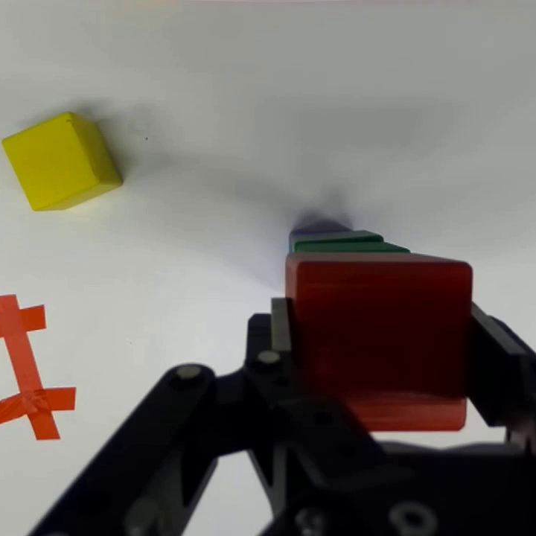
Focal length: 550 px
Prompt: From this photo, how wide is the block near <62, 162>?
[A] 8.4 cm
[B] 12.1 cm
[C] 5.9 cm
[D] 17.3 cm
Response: C

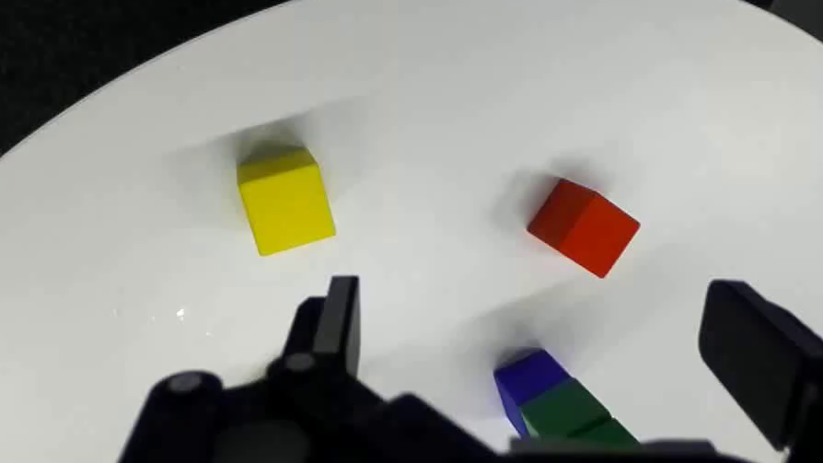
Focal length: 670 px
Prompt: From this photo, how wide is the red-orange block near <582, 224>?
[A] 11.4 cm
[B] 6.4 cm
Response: B

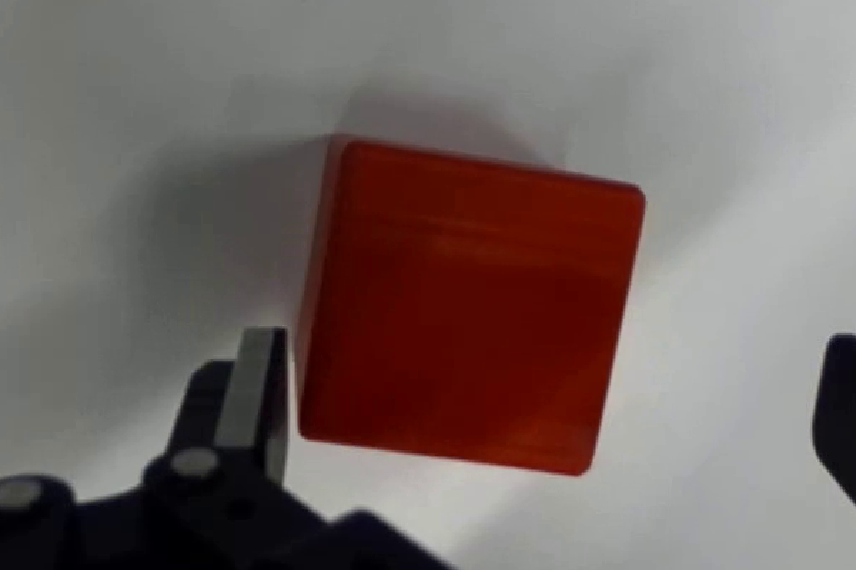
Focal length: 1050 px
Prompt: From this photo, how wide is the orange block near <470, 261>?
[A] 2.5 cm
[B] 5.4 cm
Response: B

